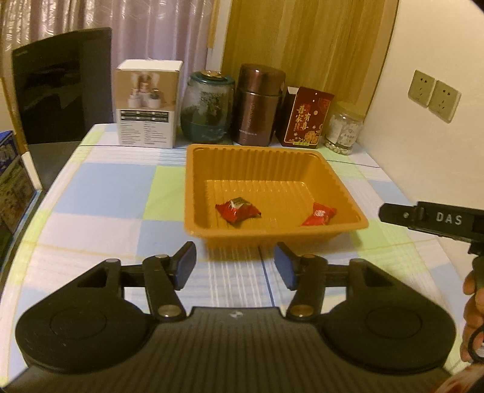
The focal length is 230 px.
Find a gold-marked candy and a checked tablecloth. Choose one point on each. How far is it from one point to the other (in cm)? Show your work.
Gold-marked candy: at (238, 209), depth ≈ 33.6 cm
Checked tablecloth: at (100, 193), depth ≈ 34.9 cm
Offset across the image ≈ 24.5 cm
Depth offset = 34.9 − 33.6 = 1.3 cm
Total distance = √(offset across the image² + depth offset²) = √(24.5² + 1.3²) = 24.5 cm
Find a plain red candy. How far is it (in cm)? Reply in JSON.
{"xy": [318, 214], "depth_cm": 35.8}
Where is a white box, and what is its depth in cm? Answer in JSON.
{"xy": [147, 102], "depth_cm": 41.3}
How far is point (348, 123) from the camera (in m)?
0.557
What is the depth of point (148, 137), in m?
0.465
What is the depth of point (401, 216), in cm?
15.6
